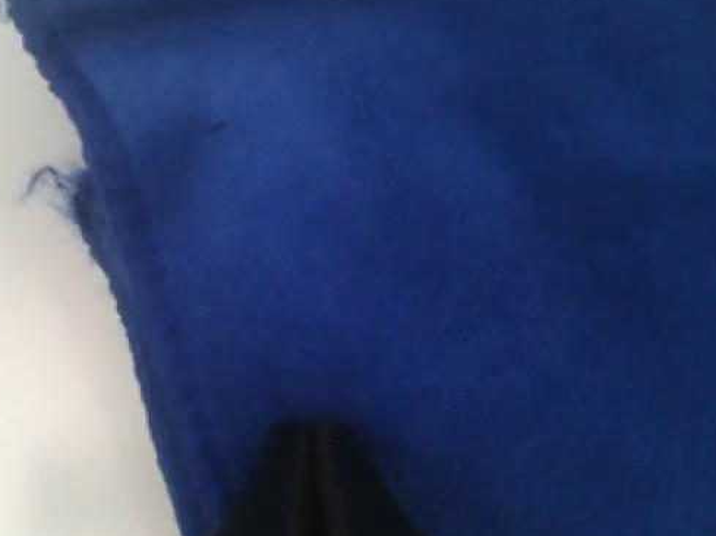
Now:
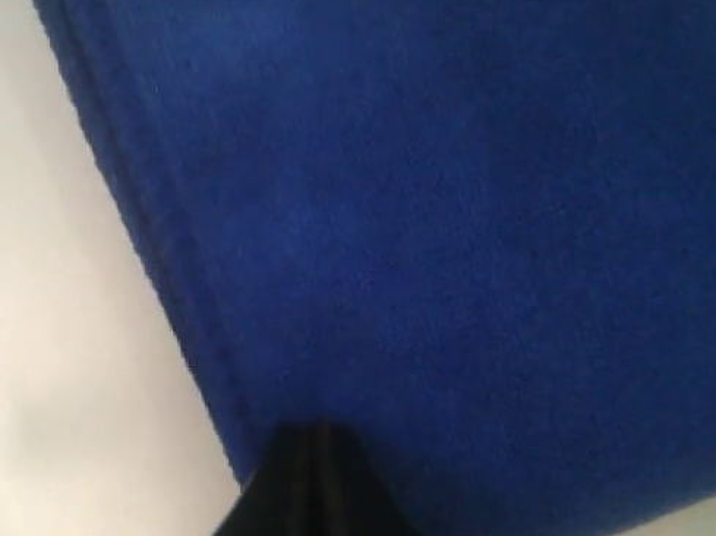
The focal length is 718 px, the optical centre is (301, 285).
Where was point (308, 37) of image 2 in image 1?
[377, 359]
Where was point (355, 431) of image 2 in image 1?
on the gripper
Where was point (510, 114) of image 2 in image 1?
[584, 434]
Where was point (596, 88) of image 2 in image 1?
[672, 408]
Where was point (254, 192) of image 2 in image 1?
hidden
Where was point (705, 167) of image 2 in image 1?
out of view
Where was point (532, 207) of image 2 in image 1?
[612, 529]
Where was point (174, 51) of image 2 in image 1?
[246, 375]
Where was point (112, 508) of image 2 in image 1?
out of view
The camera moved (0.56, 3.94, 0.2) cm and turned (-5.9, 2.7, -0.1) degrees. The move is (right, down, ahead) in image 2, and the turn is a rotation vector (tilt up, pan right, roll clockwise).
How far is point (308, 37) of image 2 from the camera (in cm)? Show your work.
Match in image 1: (377, 359)
Lens distortion: small
Corrected for the turn = (377, 359) rotated by (5.9, -2.7, 0.1) degrees = (343, 285)
Parallax in y = 285 - 37 = 248 px
Pixels from centre = 285 - 285 = 0 px
Depth = (focal length * move down - pixels from centre * move ahead) / parallax = (718 * 3.94 - 0 * 0.2) / 248 = (2828.92 - 0) / 248 = 2828.92 / 248 = 11.4 cm
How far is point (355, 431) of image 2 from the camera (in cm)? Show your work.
Match in image 1: it moves with the camera, so can't triangulate
Estimated depth: about 12.0 cm
